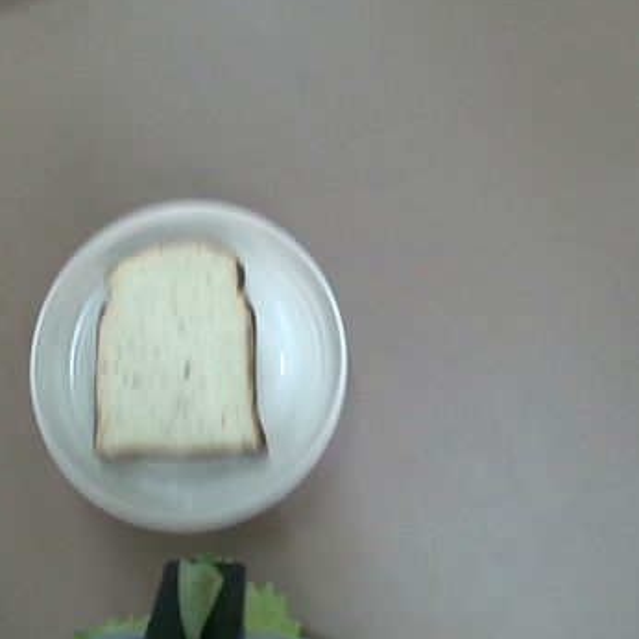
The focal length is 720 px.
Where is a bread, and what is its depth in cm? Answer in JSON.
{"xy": [174, 340], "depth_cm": 44.6}
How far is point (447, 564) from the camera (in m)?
0.422
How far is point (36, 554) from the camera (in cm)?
45.9
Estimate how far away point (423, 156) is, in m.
0.457
